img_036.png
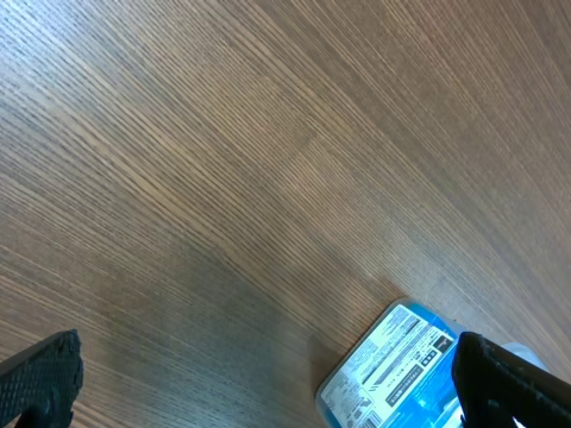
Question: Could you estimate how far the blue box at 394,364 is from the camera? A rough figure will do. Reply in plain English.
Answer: The distance from the camera to the blue box at 394,364 comes out to 27 centimetres.

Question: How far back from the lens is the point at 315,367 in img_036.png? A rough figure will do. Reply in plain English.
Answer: The point at 315,367 in img_036.png is at a depth of 29 centimetres.

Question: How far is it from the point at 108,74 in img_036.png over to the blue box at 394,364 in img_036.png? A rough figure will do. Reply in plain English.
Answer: The segment joining the point at 108,74 in img_036.png and the blue box at 394,364 in img_036.png has a length of 25 centimetres.

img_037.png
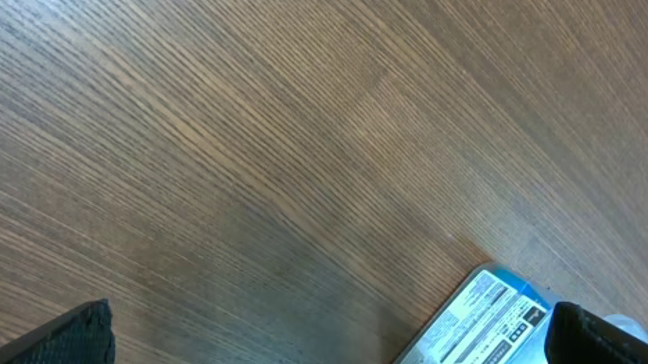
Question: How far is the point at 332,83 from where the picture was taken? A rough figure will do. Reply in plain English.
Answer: In this image, the depth of the point at 332,83 is roughly 23 centimetres.

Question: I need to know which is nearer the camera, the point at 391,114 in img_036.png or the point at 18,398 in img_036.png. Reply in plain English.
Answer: Of the point at 391,114 in img_036.png and the point at 18,398 in img_036.png, the camera is closer to the point at 18,398 in img_036.png.

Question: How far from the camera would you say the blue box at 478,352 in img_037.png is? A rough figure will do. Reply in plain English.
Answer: From the lens, the blue box at 478,352 in img_037.png is about 27 centimetres away.

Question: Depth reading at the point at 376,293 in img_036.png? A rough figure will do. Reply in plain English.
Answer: The camera sees the point at 376,293 in img_036.png at a depth of 29 centimetres.

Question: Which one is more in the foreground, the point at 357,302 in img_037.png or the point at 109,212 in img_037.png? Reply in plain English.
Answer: When the point at 357,302 in img_037.png and the point at 109,212 in img_037.png are compared by distance to the camera, the closer is the point at 109,212 in img_037.png.

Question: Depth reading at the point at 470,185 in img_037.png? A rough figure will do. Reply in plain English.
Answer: Looking through the camera, the point at 470,185 in img_037.png is about 28 centimetres away.

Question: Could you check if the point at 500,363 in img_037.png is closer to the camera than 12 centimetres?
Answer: no

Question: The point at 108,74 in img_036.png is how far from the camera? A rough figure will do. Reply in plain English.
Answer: Seen from the camera, the point at 108,74 in img_036.png lies at a depth of 20 centimetres.

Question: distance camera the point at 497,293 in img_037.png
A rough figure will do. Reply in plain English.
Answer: The distance from the camera to the point at 497,293 in img_037.png is 28 centimetres.

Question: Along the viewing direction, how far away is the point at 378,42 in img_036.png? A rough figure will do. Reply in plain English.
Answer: The camera is separated from the point at 378,42 in img_036.png by 25 centimetres.

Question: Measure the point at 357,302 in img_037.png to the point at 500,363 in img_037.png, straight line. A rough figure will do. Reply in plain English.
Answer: The 3D distance between the point at 357,302 in img_037.png and the point at 500,363 in img_037.png comes to 9 centimetres.

